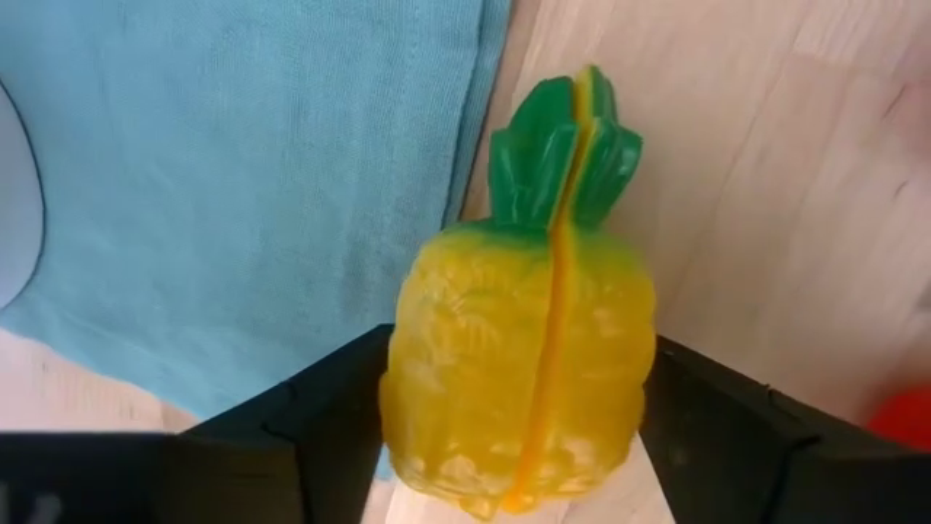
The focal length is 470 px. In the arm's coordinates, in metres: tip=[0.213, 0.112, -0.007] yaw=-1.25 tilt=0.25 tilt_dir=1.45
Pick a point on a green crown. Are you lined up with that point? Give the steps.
Green crown: at (560, 146)
Where the gripper would land: (513, 349)
Gap right in the picture ≈ 0.010 m
Gap up in the picture ≈ 0.045 m
Picture right, in the arm's axes = (cos(yaw), sin(yaw)) = (cos(-1.25), sin(-1.25)) = (0.315, -0.949)
Picture up, in the arm's axes = (-sin(yaw), cos(yaw)) = (0.949, 0.315)
Move = gap right × picture right + gap up × picture up = 0.010 × (0.315, -0.949) + 0.045 × (0.949, 0.315) = (0.046, 0.005) m
New position = tip + move = (0.213, 0.112) + (0.046, 0.005) = (0.259, 0.117) m
Length of the move = √(0.046² + 0.005²) = 0.046 m
Lined up (within 0.02 m)? 0.046 ≥ 0.02, so no
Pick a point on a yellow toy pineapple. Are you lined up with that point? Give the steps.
Yellow toy pineapple: at (518, 363)
Where the gripper would land: (513, 349)
Gap right in the picture ≈ 0.005 m
Gap up in the picture ≈ 0.011 m, ignoring height (the point only appears below the landing spot because of the viewpoint)
Picture right, in the arm's axes = (cos(yaw), sin(yaw)) = (cos(-1.25), sin(-1.25)) = (0.315, -0.949)
Picture up, in the arm's axes = (-sin(yaw), cos(yaw)) = (0.949, 0.315)
Move = gap right × picture right + gap up × picture up = 0.005 × (0.315, -0.949) + 0.011 × (0.949, 0.315) = (0.012, -0.001) m
New position = tip + move = (0.213, 0.112) + (0.012, -0.001) = (0.225, 0.111) m
Length of the move = √(0.012² + (-0.001)²) = 0.012 m
Lined up (within 0.02 m)? 0.012 < 0.02, so yes
